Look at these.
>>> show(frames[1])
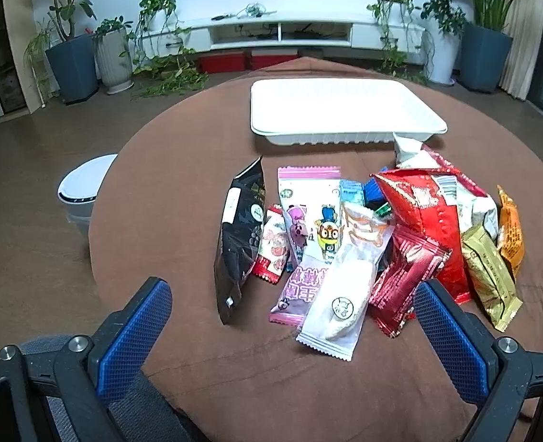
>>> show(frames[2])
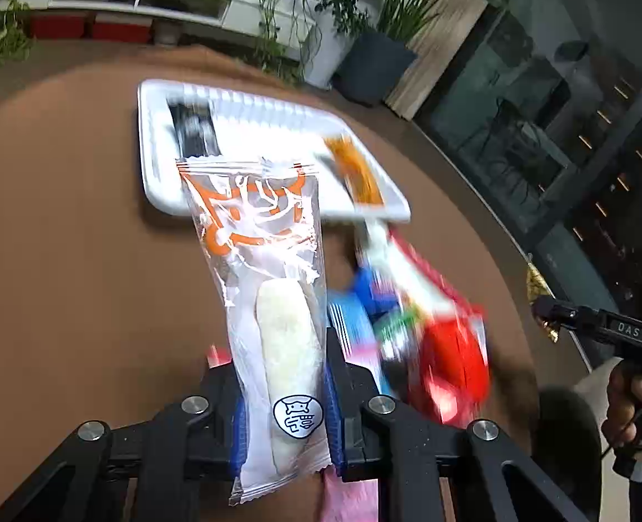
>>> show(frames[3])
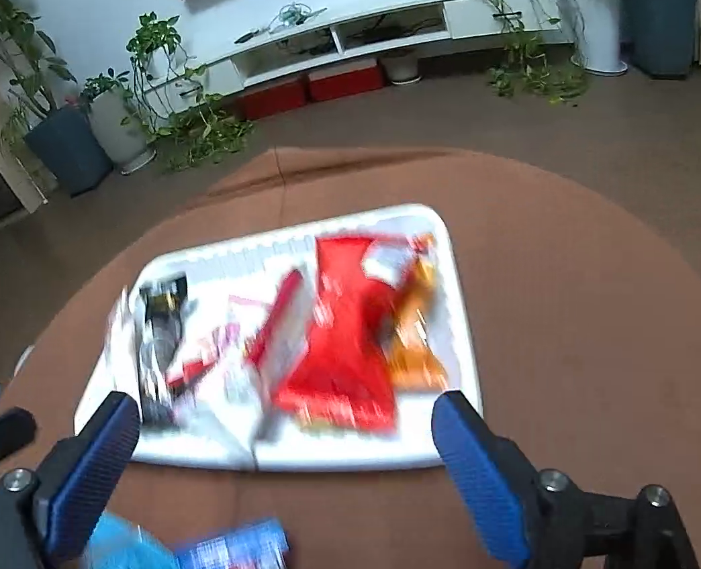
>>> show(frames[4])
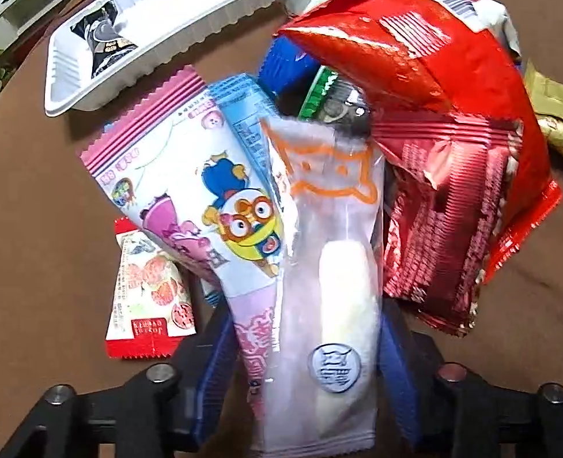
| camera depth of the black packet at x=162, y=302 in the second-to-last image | 0.315 m |
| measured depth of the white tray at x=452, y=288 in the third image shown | 0.251 m |
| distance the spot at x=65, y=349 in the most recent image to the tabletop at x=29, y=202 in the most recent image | 0.117 m |
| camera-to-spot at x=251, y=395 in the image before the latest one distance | 0.215 m |
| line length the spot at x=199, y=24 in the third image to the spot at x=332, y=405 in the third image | 2.160 m |
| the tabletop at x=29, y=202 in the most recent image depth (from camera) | 0.202 m |
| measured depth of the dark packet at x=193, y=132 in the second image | 0.281 m |
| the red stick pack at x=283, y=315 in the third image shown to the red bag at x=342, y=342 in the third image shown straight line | 0.057 m |
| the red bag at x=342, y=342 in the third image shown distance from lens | 0.213 m |
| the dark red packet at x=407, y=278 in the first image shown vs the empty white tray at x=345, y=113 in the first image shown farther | the empty white tray |
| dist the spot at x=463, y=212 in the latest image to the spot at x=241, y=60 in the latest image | 0.171 m |
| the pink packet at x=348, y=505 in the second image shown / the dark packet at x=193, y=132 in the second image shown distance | 0.311 m |
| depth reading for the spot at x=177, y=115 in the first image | 0.465 m |
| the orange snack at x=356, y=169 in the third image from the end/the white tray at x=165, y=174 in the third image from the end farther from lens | the orange snack |
